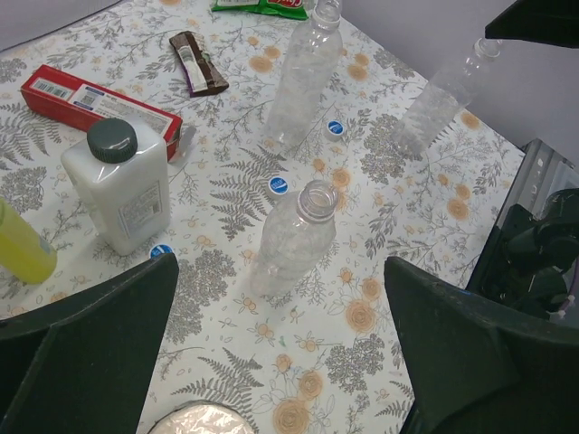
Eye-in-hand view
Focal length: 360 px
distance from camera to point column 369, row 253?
49.4 cm

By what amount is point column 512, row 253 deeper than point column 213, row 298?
11.5 cm

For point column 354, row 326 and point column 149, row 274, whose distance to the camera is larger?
point column 354, row 326

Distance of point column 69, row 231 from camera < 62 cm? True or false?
true

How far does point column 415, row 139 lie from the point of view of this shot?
56.7 cm

